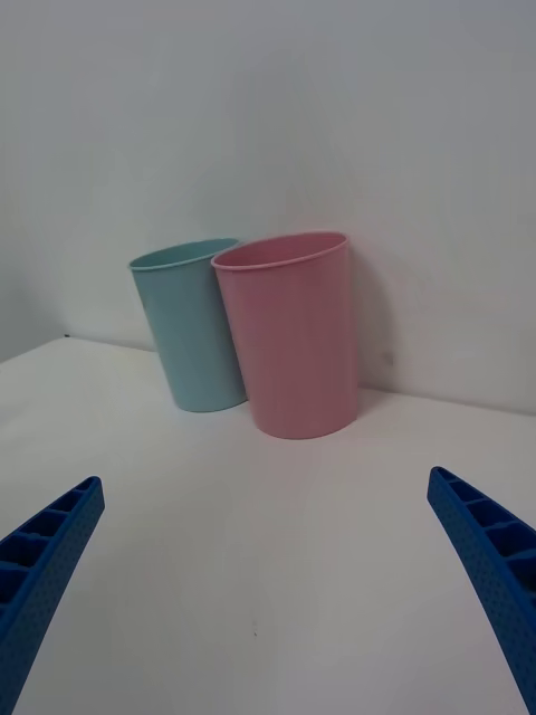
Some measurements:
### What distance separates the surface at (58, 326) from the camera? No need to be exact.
Its depth is about 114 cm.

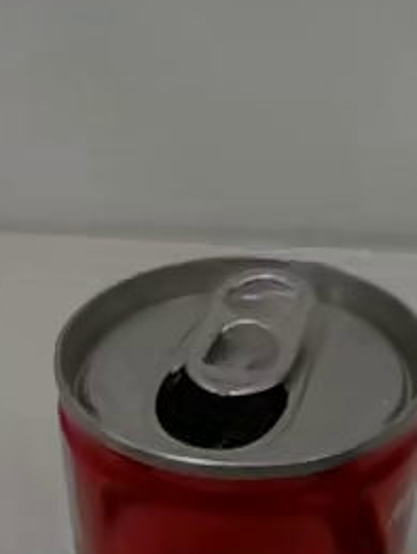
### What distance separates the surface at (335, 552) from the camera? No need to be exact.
Its depth is about 10 cm.

